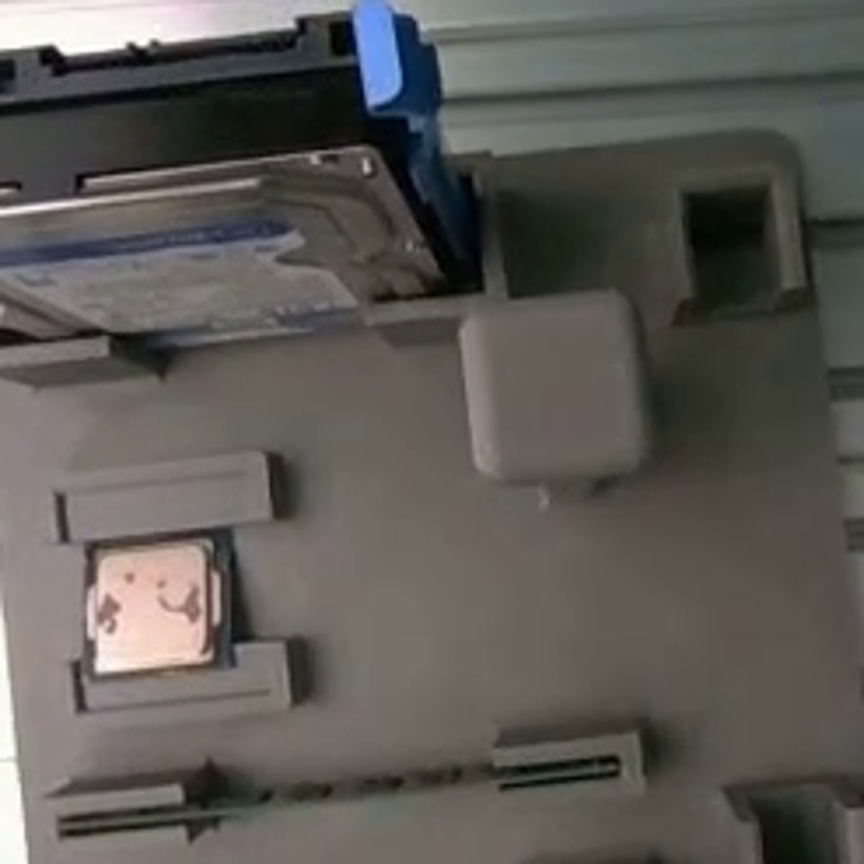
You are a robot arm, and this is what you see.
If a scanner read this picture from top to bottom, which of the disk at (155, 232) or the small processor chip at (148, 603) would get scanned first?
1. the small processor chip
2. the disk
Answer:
2
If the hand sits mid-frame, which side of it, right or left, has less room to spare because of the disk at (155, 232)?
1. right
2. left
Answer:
2
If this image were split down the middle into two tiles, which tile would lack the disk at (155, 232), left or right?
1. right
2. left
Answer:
1
